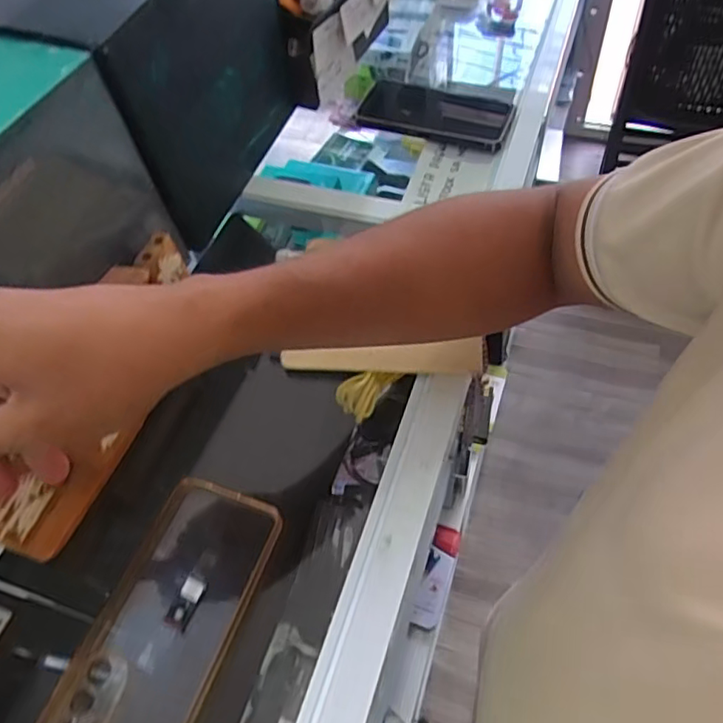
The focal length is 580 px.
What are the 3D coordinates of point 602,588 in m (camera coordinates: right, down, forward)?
(0.118, 0.111, 0.287)

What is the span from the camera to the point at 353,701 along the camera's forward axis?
0.346 m

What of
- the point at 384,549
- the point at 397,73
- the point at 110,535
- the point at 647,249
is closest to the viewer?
the point at 647,249

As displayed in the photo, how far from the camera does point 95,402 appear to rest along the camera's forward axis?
0.835 ft

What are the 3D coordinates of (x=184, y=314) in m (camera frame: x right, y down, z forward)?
(-0.082, -0.023, 0.271)

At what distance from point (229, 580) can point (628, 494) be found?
366 millimetres

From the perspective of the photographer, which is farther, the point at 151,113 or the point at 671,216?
the point at 151,113

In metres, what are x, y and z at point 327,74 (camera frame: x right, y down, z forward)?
(-0.037, -0.316, 0.618)

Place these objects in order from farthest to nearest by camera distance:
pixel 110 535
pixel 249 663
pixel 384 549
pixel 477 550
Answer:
pixel 477 550 → pixel 249 663 → pixel 110 535 → pixel 384 549

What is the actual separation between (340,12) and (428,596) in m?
0.925

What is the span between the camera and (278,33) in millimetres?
552

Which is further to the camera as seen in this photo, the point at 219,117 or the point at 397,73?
the point at 397,73

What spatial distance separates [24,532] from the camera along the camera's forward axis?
0.389 m

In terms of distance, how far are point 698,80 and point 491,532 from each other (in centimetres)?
136.8

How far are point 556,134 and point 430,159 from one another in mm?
1245

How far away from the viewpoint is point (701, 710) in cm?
19.8

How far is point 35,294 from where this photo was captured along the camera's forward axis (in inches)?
10.64

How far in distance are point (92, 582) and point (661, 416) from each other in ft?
1.471

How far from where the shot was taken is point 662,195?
0.278 m

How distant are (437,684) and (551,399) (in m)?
0.769

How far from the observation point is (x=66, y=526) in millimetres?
401

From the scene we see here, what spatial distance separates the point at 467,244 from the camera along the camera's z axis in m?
0.351

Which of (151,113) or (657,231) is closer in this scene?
(657,231)
